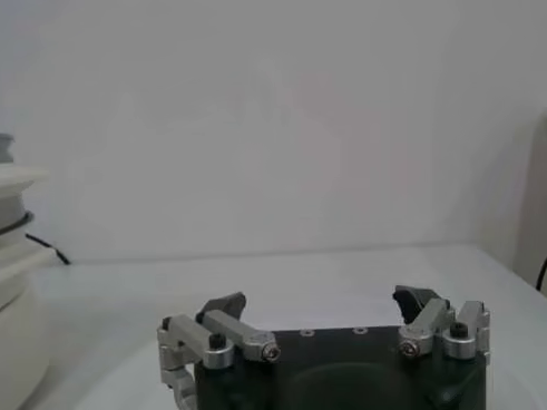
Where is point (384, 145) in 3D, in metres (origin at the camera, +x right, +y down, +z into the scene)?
(0.180, -0.096, 0.581)

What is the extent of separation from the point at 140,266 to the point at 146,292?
12.4 centimetres

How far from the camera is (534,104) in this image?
0.537 meters

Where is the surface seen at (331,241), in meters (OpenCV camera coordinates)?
(0.101, 0.063, 0.629)

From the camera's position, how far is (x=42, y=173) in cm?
28.9

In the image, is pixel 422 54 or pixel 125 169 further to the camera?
pixel 125 169

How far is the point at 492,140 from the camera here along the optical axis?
1.829 ft

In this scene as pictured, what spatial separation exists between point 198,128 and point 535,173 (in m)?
0.552

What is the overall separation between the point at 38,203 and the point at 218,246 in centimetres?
33.3

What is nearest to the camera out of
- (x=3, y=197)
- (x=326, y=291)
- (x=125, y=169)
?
(x=3, y=197)

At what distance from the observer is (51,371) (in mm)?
366

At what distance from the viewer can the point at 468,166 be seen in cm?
57.1

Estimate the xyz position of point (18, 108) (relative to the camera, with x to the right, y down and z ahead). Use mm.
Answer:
(-429, -162, 652)

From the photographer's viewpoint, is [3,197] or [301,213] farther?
[301,213]

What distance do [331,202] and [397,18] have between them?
11.71 inches

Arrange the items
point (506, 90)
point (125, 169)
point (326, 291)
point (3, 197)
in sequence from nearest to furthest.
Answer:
point (3, 197)
point (326, 291)
point (506, 90)
point (125, 169)

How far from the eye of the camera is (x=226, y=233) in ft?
2.132

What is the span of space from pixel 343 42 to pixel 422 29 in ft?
0.391

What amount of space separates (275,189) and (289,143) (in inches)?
3.19

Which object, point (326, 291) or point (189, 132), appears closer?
point (326, 291)

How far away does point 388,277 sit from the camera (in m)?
0.496

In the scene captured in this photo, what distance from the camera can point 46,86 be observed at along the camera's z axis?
0.635 meters

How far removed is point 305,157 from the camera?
0.603 metres
